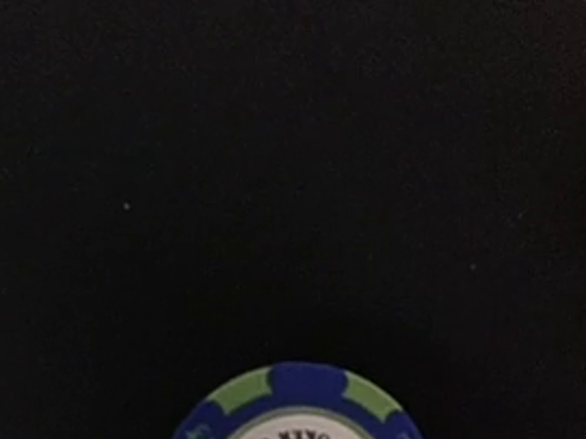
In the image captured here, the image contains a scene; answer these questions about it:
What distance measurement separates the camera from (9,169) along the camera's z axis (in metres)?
0.121

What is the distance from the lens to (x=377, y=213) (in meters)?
0.126

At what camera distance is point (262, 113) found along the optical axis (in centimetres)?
12.8

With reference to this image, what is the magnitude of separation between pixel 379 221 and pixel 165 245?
0.118 feet

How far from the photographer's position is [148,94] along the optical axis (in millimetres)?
126

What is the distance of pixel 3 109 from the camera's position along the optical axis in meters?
0.123

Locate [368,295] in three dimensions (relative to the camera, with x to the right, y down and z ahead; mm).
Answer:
(13, 12, 123)

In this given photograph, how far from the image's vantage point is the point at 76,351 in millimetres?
115

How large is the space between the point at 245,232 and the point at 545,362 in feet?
0.185

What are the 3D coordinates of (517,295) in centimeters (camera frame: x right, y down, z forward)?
(3.9, 1.2, 12.6)

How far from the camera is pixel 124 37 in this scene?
128 mm

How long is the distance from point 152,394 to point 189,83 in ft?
0.175

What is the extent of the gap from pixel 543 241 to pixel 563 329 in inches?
0.63

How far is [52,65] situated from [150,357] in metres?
0.054

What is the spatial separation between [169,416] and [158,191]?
3.7cm

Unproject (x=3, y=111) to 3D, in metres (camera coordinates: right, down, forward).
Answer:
(-0.050, -0.020, 0.123)

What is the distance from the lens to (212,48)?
0.425ft

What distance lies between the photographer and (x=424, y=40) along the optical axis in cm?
13.5
